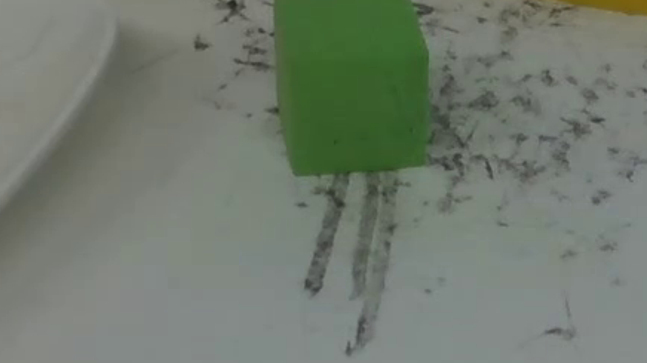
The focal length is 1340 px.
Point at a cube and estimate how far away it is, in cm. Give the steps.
Pixel: (350, 43)
Edges: (277, 84), (428, 76)
Span in pixels = √((428 − 277)² + (84 − 76)²) = 151 px
Real span ≈ 3.7 cm
Depth = focal length × real span ÷ span in pixels = 1340 × 3.7 ÷ 151 = 32.8 cm
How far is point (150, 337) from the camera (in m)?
0.299
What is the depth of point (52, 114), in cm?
32.5
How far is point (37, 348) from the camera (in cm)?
29.4
